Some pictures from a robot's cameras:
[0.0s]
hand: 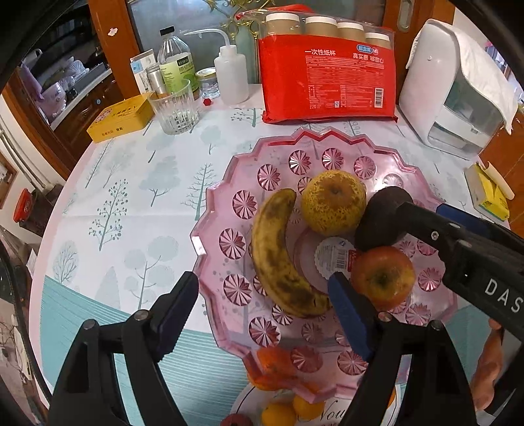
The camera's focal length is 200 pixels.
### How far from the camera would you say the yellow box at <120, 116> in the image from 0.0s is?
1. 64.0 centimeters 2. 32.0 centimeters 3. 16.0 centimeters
2

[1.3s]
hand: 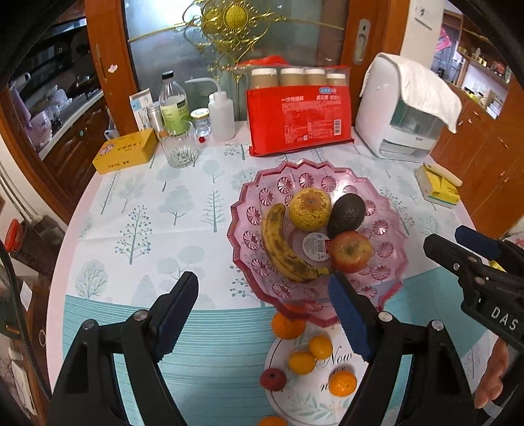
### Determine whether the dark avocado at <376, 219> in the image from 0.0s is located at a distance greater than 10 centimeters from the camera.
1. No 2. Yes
2

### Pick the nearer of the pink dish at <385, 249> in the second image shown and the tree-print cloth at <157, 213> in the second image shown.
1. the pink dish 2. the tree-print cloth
1

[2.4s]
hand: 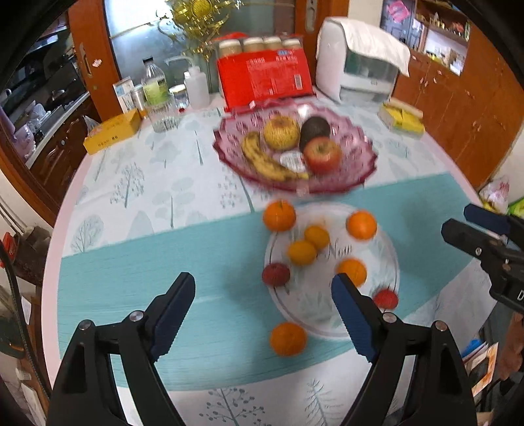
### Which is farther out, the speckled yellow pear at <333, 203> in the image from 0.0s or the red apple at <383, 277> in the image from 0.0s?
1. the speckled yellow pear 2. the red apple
1

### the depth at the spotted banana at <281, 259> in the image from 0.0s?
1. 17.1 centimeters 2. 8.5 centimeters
1

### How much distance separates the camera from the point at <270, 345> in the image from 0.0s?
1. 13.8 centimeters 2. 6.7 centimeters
1

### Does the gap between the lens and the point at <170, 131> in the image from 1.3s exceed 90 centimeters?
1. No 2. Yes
1

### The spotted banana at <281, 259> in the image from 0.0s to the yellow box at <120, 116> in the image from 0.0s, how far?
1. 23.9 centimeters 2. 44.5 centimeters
2

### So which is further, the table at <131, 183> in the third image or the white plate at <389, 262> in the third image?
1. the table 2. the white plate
1

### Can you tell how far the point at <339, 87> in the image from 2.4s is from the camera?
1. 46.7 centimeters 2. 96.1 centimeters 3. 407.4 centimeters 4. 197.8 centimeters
1

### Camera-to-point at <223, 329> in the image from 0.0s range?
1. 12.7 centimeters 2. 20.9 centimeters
1

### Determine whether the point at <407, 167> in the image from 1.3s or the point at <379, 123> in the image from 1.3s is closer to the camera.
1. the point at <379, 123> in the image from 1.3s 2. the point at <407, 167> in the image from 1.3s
1

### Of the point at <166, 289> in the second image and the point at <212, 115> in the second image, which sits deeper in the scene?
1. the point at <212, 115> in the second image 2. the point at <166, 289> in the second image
1

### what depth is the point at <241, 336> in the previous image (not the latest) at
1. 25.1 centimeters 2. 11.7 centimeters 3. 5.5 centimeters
1

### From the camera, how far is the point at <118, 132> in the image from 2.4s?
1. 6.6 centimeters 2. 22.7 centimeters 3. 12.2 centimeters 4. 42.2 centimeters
4

